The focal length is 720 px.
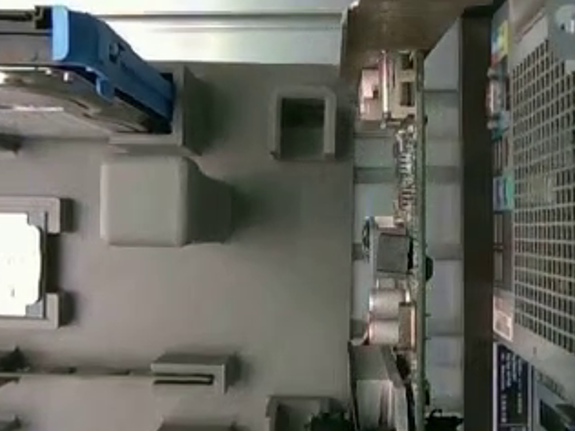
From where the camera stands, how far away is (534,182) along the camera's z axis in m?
0.28

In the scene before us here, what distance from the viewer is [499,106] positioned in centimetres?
33.1

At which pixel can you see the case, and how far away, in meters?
(548, 151), 0.257 meters

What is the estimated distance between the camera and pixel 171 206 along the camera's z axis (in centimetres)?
22.9

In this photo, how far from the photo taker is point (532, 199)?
27.9 centimetres

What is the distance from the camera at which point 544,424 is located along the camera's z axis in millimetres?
307

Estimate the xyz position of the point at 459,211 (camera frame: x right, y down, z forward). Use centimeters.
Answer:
(8.9, -0.2, 36.3)

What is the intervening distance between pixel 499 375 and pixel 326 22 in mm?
200

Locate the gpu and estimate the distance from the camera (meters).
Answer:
(393, 322), 0.154 meters

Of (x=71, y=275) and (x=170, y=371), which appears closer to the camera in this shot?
(x=170, y=371)

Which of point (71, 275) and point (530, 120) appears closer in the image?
point (530, 120)

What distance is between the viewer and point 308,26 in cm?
37.3

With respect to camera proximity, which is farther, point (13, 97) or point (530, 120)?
point (530, 120)

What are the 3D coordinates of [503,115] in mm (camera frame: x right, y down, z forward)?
(100, -46, 325)

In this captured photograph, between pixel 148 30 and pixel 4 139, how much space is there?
0.297 ft

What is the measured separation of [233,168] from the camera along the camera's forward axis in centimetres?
37.1

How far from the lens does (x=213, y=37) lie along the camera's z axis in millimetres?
378

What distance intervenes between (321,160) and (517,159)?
0.342 ft

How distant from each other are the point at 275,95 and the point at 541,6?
12.1cm
